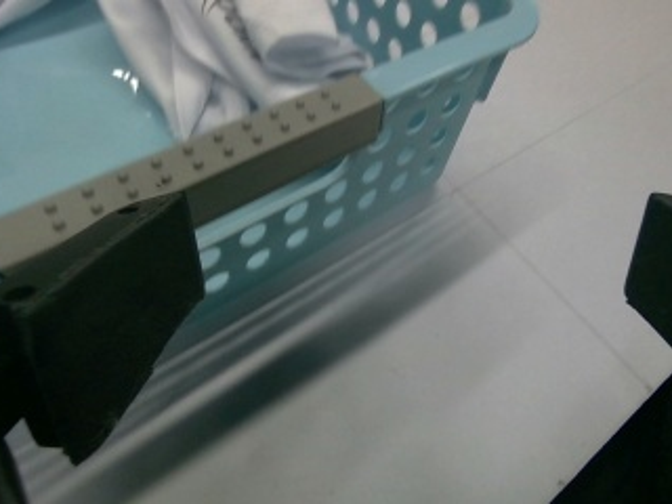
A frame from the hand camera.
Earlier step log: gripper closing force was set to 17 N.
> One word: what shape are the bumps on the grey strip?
Round
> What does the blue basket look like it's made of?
Molded plastic
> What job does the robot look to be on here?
Handling a laundry basket
> I'd like the distance from the camera to the grey handle strip at (187,166). In m, please. Roughly is fine. Number only.
0.09
> Roughly how much farther back than the surface at (360,129) is the surface at (433,221) (m)? Roughly is fine. Number only.
0.08
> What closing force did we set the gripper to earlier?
The gripper closing force was set to 17 N.
